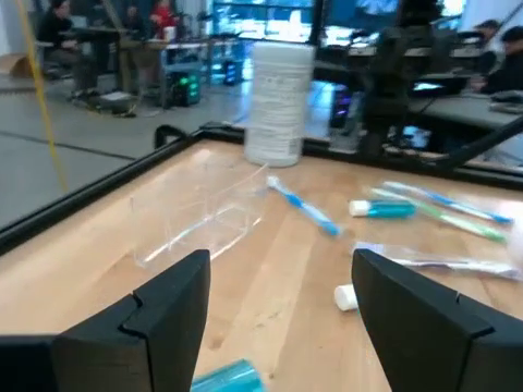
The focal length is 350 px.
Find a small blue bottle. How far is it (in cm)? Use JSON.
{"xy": [373, 208], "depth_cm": 49.5}
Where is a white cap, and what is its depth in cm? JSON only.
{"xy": [344, 293], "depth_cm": 32.1}
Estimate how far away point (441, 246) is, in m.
0.438
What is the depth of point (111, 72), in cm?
438.3
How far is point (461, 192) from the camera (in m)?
0.603
